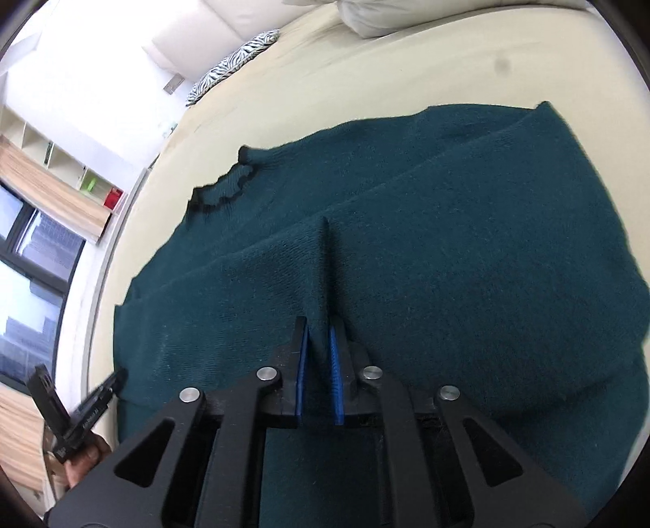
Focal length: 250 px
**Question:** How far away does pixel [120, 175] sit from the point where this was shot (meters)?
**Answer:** Estimated at 1.412 meters.

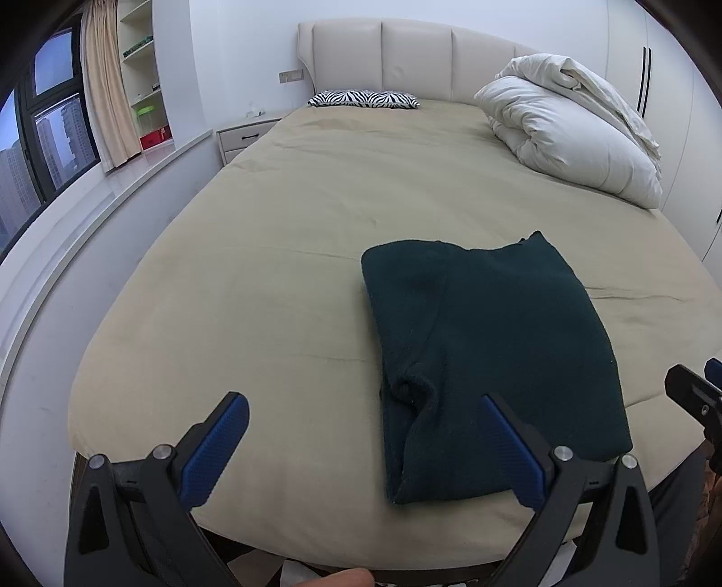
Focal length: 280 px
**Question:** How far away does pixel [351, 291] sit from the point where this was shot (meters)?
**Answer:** Estimated at 0.285 meters.

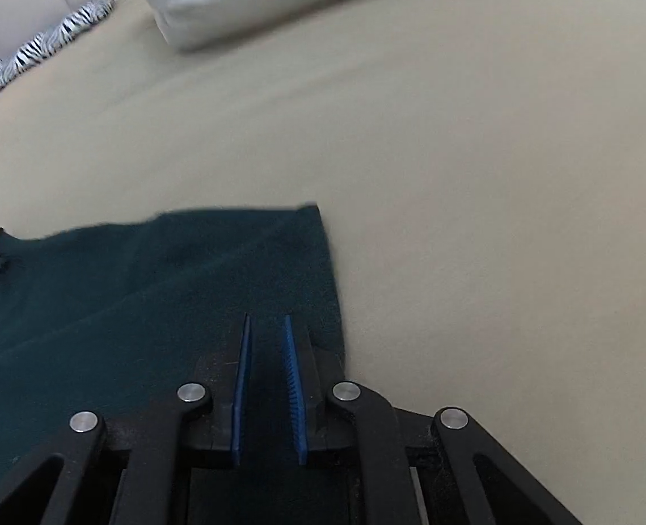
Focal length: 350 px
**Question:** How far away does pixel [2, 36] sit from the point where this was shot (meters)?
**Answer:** Estimated at 0.762 meters.

